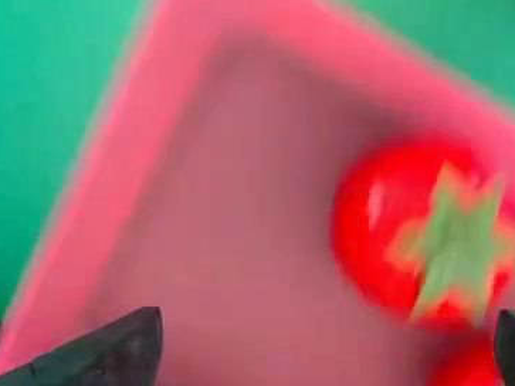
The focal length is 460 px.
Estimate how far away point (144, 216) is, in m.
0.21
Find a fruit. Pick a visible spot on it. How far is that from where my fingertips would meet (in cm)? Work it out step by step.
Where the fingertips would meet: at (313, 329), depth ≈ 11.0 cm
Fruit: at (426, 213), depth ≈ 16.5 cm
Forward = object depth − fingertip depth = 16.5 − 11.0 = 5.5 cm
Right of the fingertips ≈ 4.6 cm
Down from the fingertips ≈ -3.2 cm
Total distance = √(forward² + right² + down²) = √(5.5² + 4.6² + (-3.2)²) = 7.9 cm
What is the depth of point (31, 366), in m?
0.07
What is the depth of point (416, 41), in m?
0.20
